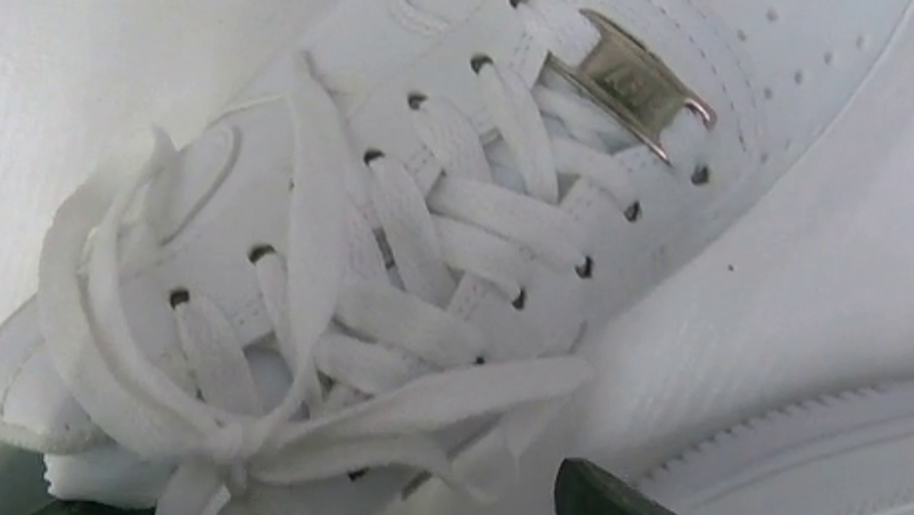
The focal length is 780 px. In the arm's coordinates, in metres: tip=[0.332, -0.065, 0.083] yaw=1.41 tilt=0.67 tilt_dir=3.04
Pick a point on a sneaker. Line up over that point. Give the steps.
Sneaker: at (871, 490)
Spot straight below the gripper: (354, 478)
Gap right in the image ≈ 0.120 m
Gap up in the image ≈ -0.013 m
Image right, in the arm's axes = (cos(yaw), sin(yaw)) = (cos(1.41), sin(1.41)) = (0.160, 0.987)
Image up, in the arm's axes = (-sin(yaw), cos(yaw)) = (-0.987, 0.160)
Move = gap right × image right + gap up × image up = 0.120 × (0.160, 0.987) + (-0.013) × (-0.987, 0.160) = (0.032, 0.116) m
Goal = tip + move = (0.332, -0.065) + (0.032, 0.116) = (0.364, 0.051) m
Length of the move = √(0.032² + 0.116²) = 0.120 m
Lined up already (within 0.02 m)? 0.120 ≥ 0.02, so no
